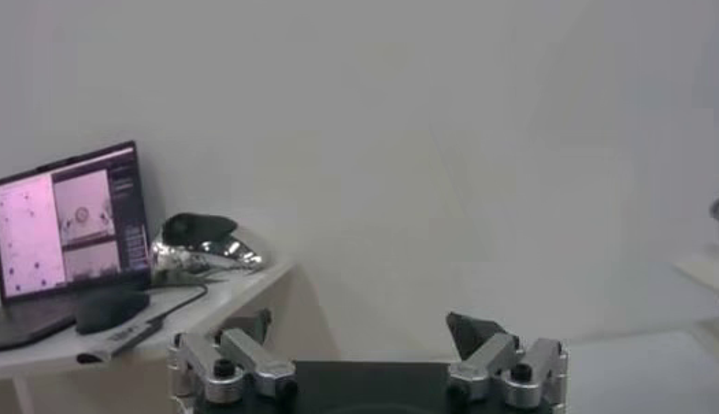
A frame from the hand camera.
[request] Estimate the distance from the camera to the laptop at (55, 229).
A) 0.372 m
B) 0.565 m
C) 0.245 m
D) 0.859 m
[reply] D)
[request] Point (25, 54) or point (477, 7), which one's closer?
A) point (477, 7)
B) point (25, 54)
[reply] A)
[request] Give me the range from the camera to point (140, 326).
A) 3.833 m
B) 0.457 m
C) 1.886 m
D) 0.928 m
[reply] B)
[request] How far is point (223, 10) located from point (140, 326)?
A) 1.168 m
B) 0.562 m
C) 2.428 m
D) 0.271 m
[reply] B)
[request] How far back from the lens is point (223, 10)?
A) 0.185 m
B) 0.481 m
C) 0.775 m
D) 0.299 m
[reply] C)
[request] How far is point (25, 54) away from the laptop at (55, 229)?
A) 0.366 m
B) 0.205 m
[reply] A)
